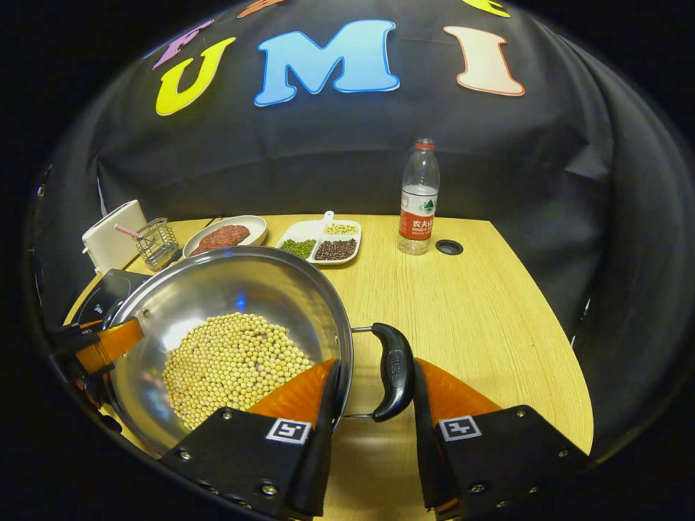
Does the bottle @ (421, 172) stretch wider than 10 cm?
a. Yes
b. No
b
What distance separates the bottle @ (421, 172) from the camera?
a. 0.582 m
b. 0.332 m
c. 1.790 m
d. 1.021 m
b
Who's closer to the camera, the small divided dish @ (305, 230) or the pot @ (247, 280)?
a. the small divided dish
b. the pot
b
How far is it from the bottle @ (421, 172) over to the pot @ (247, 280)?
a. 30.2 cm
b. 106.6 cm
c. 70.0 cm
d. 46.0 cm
a
